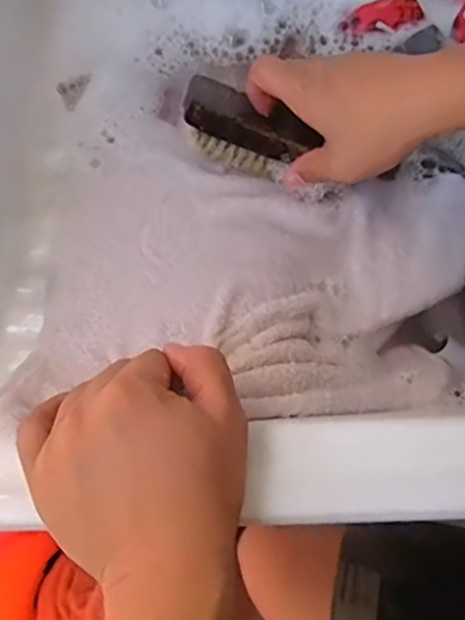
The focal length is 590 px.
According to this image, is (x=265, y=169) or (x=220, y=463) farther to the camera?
(x=265, y=169)

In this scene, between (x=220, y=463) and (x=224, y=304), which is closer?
(x=220, y=463)

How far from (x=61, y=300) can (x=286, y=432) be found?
177mm

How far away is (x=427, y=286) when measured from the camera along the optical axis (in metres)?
0.428

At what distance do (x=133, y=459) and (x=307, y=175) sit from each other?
257mm

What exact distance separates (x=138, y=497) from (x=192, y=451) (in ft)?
0.100

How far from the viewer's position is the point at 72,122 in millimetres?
466

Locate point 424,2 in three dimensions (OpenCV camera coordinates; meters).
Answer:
(0.162, -0.259, 0.489)

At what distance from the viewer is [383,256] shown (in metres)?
0.434

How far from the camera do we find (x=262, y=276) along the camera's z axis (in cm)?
41.6

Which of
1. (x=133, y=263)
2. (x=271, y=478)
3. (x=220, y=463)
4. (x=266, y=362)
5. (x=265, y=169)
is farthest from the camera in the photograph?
(x=265, y=169)

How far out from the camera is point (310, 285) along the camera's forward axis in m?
0.427

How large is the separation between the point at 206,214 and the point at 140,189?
5.5cm

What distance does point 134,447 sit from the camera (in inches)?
10.47

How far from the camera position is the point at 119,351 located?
1.201 feet

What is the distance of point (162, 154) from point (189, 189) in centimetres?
3.9

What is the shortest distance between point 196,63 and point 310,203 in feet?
0.514

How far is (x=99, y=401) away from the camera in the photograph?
0.275 m

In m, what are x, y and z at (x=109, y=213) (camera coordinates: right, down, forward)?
(-0.089, -0.070, 0.428)

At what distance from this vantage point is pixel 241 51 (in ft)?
1.589

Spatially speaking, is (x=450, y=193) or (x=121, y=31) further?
(x=121, y=31)

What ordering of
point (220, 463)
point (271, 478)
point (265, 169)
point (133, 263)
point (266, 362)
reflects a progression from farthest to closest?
point (265, 169) > point (133, 263) > point (266, 362) > point (271, 478) > point (220, 463)

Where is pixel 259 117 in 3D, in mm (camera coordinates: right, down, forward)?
(20, -148, 450)
